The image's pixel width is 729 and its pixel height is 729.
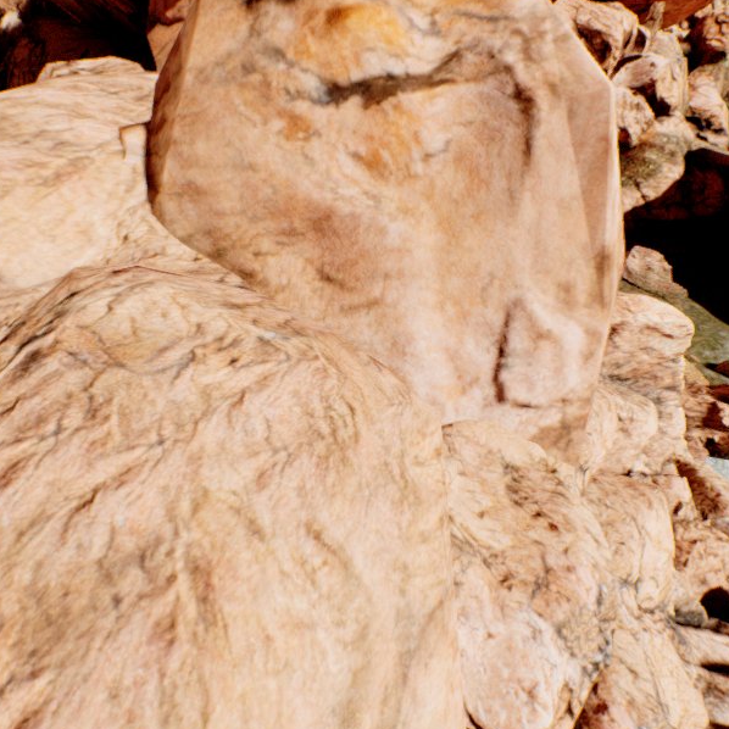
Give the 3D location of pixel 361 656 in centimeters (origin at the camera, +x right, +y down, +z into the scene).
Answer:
(-1, 154, 209)

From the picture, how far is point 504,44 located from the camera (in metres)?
3.88

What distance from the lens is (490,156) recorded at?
155 inches

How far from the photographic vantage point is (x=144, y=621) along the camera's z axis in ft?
6.30

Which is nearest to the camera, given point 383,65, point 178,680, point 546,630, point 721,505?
point 178,680

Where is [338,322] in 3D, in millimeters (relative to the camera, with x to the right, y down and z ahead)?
(-296, -491, 4490)

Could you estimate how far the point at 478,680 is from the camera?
3.05m

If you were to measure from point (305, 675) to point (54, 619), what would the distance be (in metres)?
1.23

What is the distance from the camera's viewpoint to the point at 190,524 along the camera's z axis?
2.23 m

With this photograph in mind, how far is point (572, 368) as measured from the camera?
424 cm

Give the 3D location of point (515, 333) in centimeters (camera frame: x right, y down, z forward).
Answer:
(164, -34, 418)

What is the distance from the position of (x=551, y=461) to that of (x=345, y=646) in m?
3.34

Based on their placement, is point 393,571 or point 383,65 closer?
point 393,571

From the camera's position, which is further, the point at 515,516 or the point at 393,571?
the point at 515,516

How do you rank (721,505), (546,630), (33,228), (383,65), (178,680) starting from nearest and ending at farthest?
(178,680)
(546,630)
(383,65)
(33,228)
(721,505)

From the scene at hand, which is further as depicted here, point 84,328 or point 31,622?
point 84,328

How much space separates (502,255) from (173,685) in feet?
13.7

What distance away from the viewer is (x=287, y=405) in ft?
9.48

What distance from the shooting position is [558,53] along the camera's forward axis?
375 cm

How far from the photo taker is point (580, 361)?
4212 millimetres

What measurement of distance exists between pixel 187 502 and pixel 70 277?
3.16m

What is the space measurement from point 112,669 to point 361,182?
4322mm

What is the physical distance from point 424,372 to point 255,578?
2.74m
